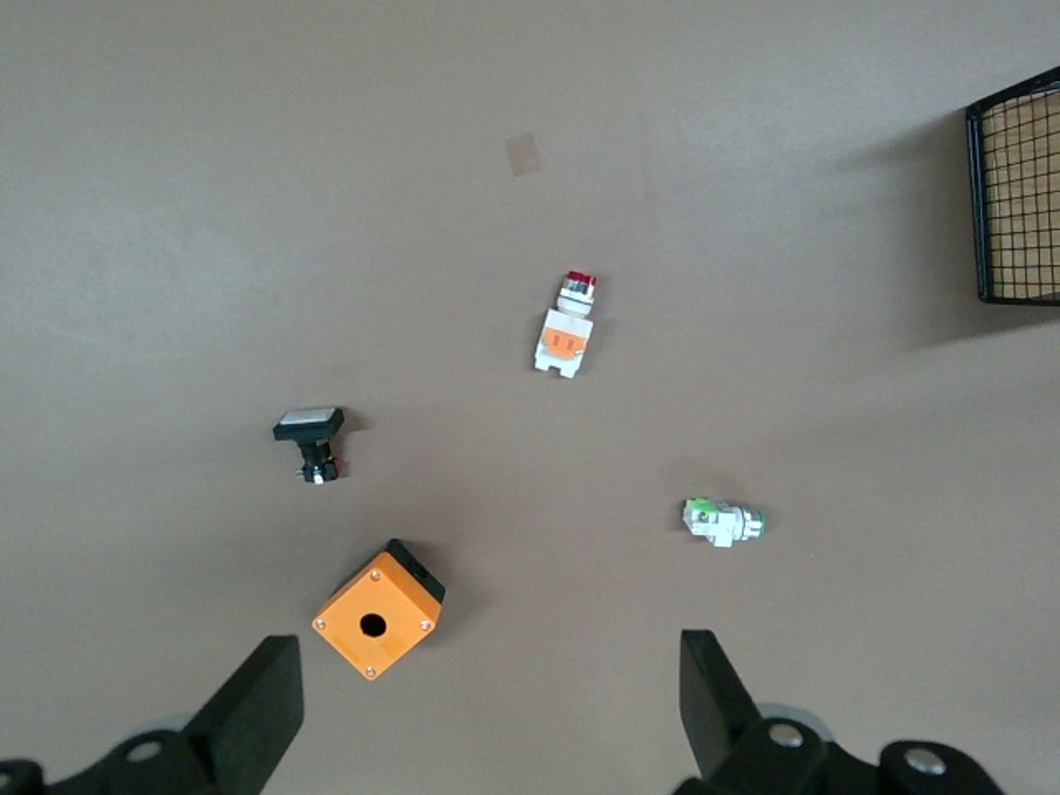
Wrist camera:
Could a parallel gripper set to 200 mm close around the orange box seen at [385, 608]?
Yes.
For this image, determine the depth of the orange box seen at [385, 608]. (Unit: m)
~0.515 m.
